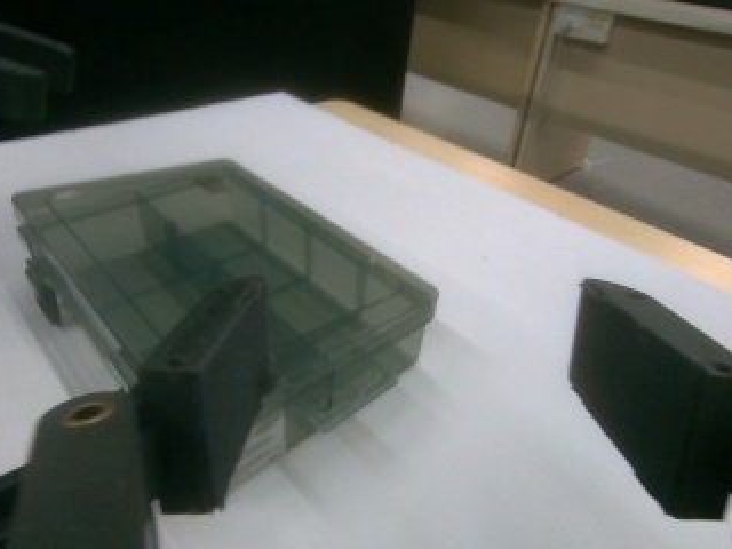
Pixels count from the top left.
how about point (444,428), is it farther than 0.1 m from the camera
yes
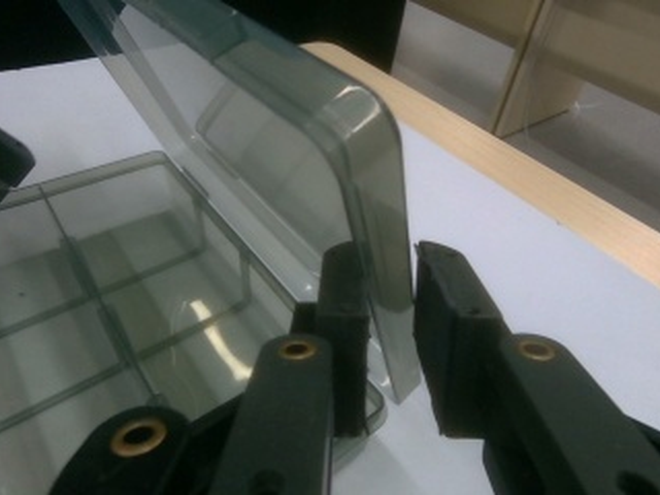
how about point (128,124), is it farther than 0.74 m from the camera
no
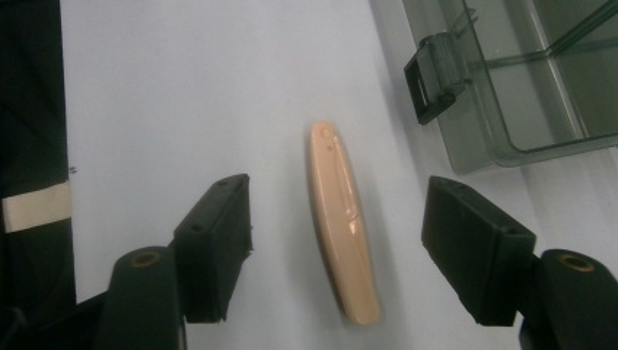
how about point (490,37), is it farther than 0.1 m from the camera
yes
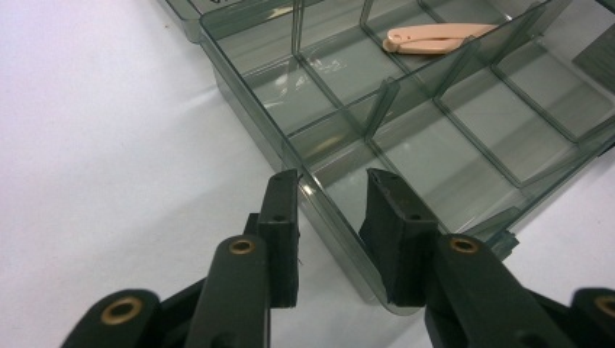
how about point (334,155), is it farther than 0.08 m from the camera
yes
